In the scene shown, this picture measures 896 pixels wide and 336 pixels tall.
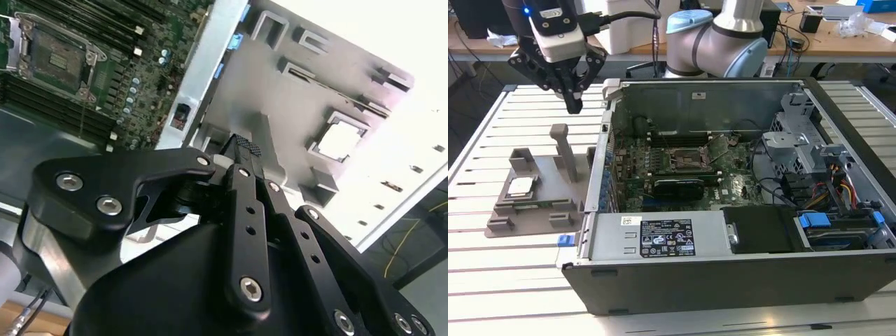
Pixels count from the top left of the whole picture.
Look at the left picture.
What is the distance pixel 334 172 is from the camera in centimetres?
40.4

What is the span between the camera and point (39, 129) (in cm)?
35.6

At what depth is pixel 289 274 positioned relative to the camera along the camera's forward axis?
0.281 feet

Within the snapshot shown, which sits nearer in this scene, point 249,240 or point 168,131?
point 249,240

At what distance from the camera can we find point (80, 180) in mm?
77

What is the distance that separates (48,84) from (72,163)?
0.322 m

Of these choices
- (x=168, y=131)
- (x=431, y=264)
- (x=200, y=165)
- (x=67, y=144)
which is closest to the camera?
(x=200, y=165)

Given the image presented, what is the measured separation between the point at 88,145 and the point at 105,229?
1.150 ft

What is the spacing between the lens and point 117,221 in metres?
0.070

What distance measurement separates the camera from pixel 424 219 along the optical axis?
4.675 ft

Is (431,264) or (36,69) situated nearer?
(36,69)

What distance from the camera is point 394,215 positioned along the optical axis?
0.450 metres

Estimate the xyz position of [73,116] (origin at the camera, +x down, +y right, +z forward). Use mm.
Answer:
(-64, -194, 359)

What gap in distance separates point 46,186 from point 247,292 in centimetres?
5.6

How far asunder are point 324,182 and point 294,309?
32.7 centimetres

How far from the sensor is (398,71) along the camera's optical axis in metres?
0.324

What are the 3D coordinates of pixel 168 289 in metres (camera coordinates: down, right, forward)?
(0.029, -0.013, 0.064)
